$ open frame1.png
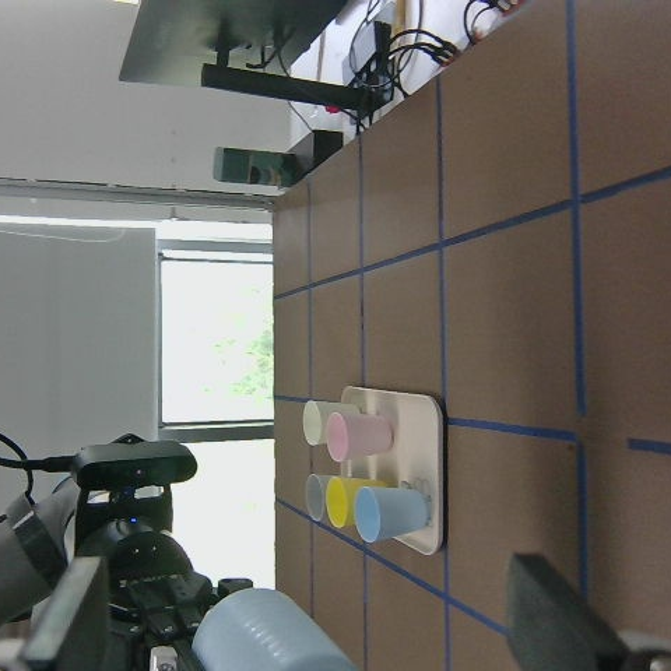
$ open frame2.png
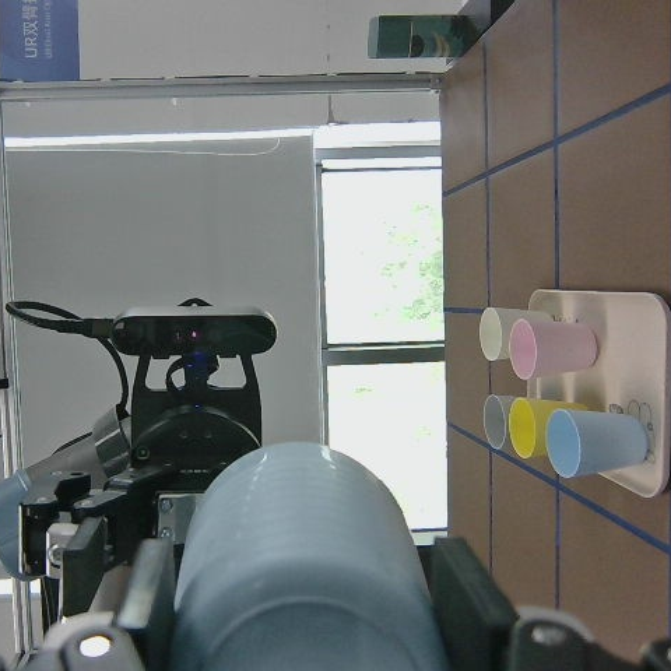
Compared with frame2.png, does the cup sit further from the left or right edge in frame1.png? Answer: right
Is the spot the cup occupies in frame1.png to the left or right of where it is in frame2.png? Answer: left
